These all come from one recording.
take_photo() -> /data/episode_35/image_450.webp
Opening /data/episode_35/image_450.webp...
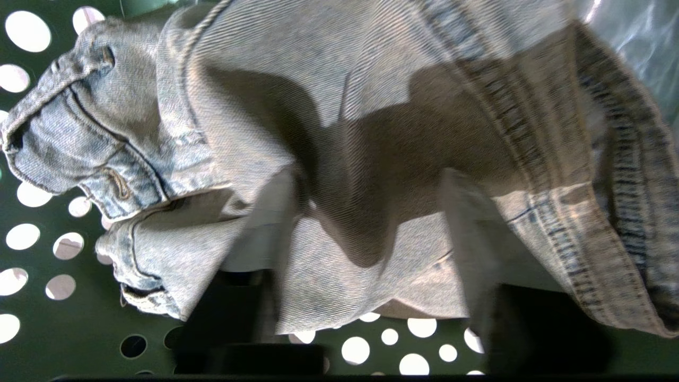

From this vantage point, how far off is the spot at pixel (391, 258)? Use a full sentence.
The estimated depth of the spot at pixel (391, 258) from the camera is 14.5 cm.
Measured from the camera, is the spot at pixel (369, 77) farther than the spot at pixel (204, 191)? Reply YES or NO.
NO
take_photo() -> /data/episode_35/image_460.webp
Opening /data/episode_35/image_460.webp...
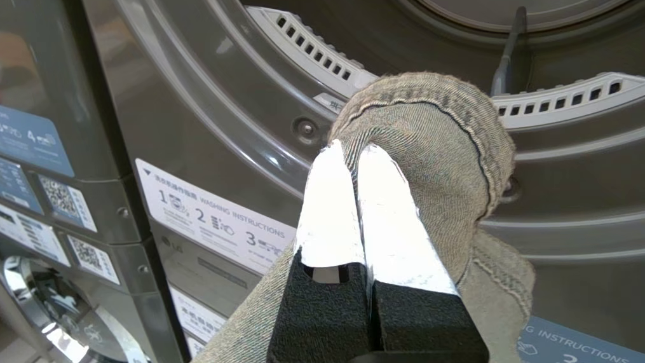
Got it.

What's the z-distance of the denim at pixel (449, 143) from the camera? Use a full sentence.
The denim at pixel (449, 143) appears at a camera distance of 14.9 cm.
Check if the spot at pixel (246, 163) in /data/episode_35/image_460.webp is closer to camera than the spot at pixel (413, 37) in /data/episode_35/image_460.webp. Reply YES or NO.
YES
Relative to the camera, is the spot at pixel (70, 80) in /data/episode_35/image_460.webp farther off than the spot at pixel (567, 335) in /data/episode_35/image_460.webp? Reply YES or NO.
YES
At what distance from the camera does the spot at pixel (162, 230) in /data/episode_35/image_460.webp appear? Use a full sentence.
Seen from the camera, the spot at pixel (162, 230) in /data/episode_35/image_460.webp lies at a depth of 52.3 cm.
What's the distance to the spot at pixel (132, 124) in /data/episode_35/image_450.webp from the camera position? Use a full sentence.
The depth of the spot at pixel (132, 124) in /data/episode_35/image_450.webp is 16.2 cm.
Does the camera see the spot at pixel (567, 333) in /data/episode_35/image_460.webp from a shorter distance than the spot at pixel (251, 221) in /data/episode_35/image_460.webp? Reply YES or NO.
YES
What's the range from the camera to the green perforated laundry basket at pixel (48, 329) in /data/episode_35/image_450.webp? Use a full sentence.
The distance between the lens and the green perforated laundry basket at pixel (48, 329) in /data/episode_35/image_450.webp is 18.9 cm.
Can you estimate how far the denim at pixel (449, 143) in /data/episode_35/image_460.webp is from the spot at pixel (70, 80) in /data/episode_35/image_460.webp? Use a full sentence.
Measured point to point, the spot at pixel (70, 80) in /data/episode_35/image_460.webp and the denim at pixel (449, 143) in /data/episode_35/image_460.webp are 49.5 cm apart.
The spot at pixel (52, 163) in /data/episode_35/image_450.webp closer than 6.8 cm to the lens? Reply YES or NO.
NO
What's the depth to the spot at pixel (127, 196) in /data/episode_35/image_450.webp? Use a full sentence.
Along the camera's viewing axis, the spot at pixel (127, 196) in /data/episode_35/image_450.webp is 17.4 cm out.
